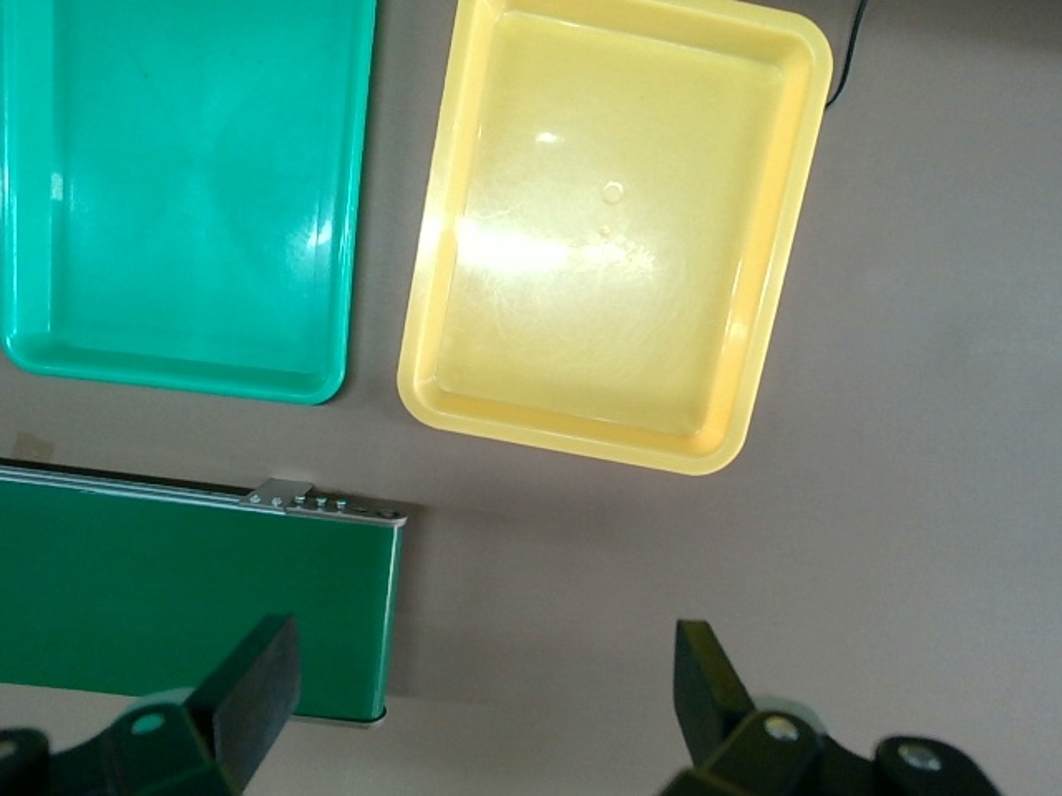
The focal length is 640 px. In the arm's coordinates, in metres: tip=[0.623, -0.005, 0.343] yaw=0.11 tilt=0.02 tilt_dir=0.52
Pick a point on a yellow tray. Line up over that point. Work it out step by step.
Yellow tray: pixel (624, 145)
Where the gripper would land: (510, 433)
Offset right in the picture ≈ 0.089 m
Offset up in the picture ≈ 0.214 m
Picture right, in the arm's axes = (cos(yaw), sin(yaw)) = (cos(0.11), sin(0.11)) = (0.994, 0.110)
Picture up, in the arm's axes = (-sin(yaw), cos(yaw)) = (-0.110, 0.994)
Move = offset right × picture right + offset up × picture up = 0.089 × (0.994, 0.110) + 0.214 × (-0.110, 0.994) = (0.065, 0.223) m
Goal = tip + move = (0.623, -0.005) + (0.065, 0.223) = (0.688, 0.218) m
Distance to move = √(0.065² + 0.223²) = 0.232 m
Lined up before moving (within 0.02 m)? 0.232 ≥ 0.02, so no
